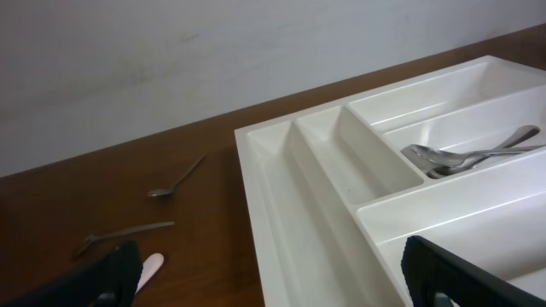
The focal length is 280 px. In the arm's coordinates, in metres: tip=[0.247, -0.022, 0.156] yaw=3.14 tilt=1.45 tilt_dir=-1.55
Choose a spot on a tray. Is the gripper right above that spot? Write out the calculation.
Tray: at (342, 197)
Going straight down, the gripper lands: below the picture
Error right in the picture ≈ 0.044 m
Error up in the picture ≈ 0.138 m
Picture right, in the arm's axes = (cos(yaw), sin(yaw)) = (cos(3.14), sin(3.14)) = (-1.000, 0.002)
Picture up, in the arm's axes = (-sin(yaw), cos(yaw)) = (-0.002, -1.000)
Move = error right * picture right + error up * picture up = 0.044 * (-1.000, 0.002) + 0.138 * (-0.002, -1.000) = (-0.044, -0.138) m
Target = tip + move = (0.247, -0.022) + (-0.044, -0.138) = (0.203, -0.160) m
Length of the move = sqrt((-0.044)^2 + (-0.138)^2) = 0.145 m
Lined up (within 0.02 m)? 0.145 >= 0.02, so no
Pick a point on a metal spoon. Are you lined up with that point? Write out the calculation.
Metal spoon: at (159, 192)
Going straight down, the gripper lands: below the picture
Error right in the picture ≈ -0.209 m
Error up in the picture ≈ 0.256 m
Picture right, in the arm's axes = (cos(yaw), sin(yaw)) = (cos(3.14), sin(3.14)) = (-1.000, 0.002)
Picture up, in the arm's axes = (-sin(yaw), cos(yaw)) = (-0.002, -1.000)
Move = error right * picture right + error up * picture up = -0.209 * (-1.000, 0.002) + 0.256 * (-0.002, -1.000) = (0.208, -0.256) m
Target = tip + move = (0.247, -0.022) + (0.208, -0.256) = (0.455, -0.278) m
Length of the move = sqrt(0.208^2 + (-0.256)^2) = 0.330 m
Lined up (within 0.02 m)? 0.330 >= 0.02, so no
